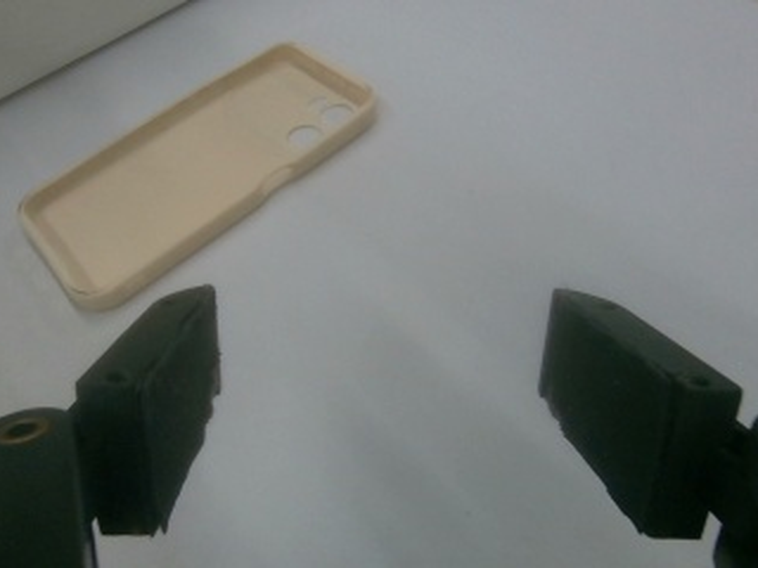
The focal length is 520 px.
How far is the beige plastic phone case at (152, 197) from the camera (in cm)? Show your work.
True size ≈ 17.0 cm
Endpoints: (50, 265), (340, 72)
Apparent size = sqrt((340 - 50)^2 + (265 - 72)^2) = 348 px
Depth = focal length * true size / apparent size = 520 * 17.0 / 348 = 25.4 cm
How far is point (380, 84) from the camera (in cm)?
27.0
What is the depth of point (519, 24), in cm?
28.4
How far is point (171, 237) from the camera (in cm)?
22.8
